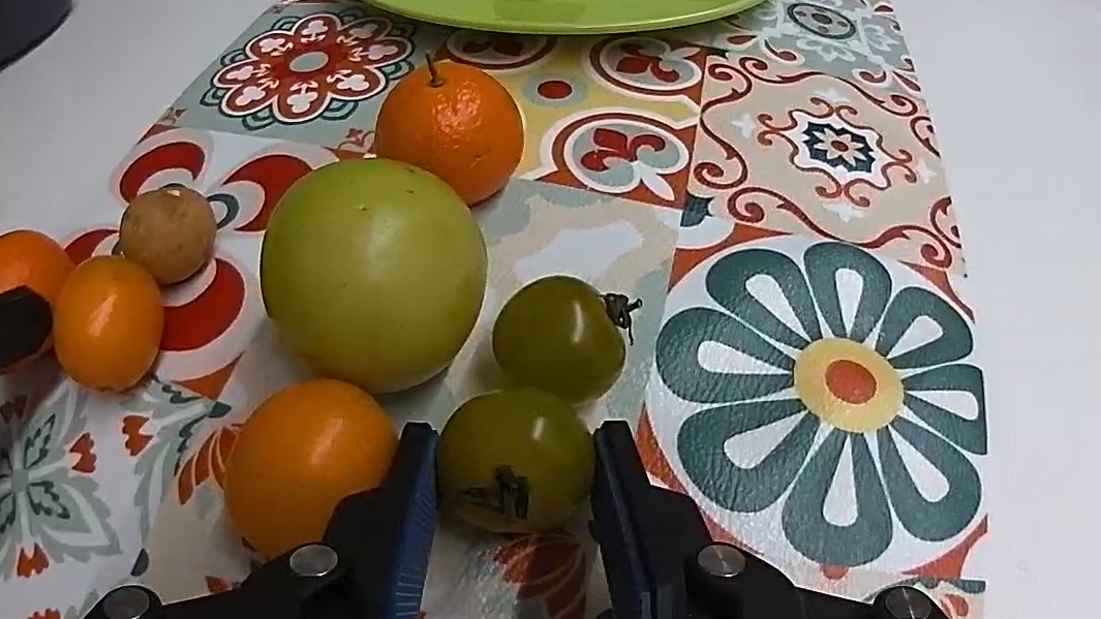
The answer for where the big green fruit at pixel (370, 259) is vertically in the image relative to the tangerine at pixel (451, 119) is down.
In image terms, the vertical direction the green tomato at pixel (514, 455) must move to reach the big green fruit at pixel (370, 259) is up.
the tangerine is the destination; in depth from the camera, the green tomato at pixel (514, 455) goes farther
